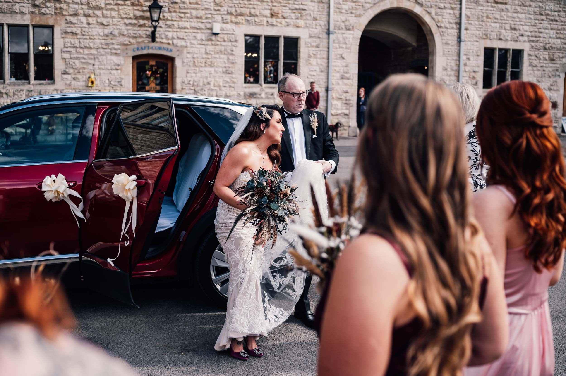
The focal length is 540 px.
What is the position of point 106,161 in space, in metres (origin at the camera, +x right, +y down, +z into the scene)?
(-1.40, -0.21, 4.32)

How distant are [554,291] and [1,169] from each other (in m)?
5.20

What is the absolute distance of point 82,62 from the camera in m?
16.1

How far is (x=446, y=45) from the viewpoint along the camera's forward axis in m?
20.4

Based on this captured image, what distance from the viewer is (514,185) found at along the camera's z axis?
183 cm

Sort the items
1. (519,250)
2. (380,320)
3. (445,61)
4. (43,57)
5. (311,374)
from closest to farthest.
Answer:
(380,320)
(519,250)
(311,374)
(43,57)
(445,61)

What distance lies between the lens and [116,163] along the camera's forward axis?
427cm

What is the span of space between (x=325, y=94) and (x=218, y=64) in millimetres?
3954

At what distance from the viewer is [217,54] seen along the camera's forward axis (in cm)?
1741

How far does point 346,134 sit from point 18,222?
53.2 ft

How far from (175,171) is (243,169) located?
2.35m

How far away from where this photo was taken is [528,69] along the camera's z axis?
2198 cm

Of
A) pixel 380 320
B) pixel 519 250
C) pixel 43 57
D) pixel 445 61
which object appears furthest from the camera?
pixel 445 61

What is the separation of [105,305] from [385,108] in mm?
4275

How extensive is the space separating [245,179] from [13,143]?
2.10 m

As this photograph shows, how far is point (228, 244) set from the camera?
4059mm

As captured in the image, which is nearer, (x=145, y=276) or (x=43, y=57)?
(x=145, y=276)

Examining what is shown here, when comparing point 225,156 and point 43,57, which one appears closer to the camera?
point 225,156

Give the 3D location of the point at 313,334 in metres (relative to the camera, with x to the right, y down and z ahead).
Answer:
(0.25, 1.19, 4.40)

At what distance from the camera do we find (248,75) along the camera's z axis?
18.2 meters

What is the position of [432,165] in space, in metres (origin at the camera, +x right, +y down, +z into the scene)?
(0.33, -0.05, 1.21)

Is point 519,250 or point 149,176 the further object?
point 149,176

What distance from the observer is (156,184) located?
166 inches
